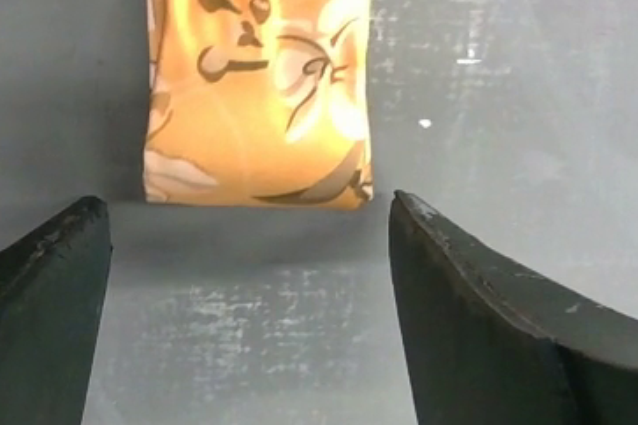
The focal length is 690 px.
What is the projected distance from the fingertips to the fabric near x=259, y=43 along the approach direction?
0.3 in.
